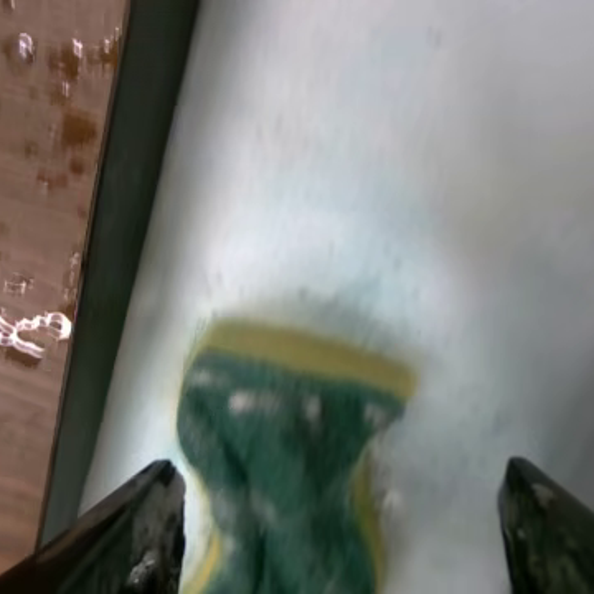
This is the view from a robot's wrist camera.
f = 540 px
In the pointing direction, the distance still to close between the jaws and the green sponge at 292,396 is 4 centimetres.
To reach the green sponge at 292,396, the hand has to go left.
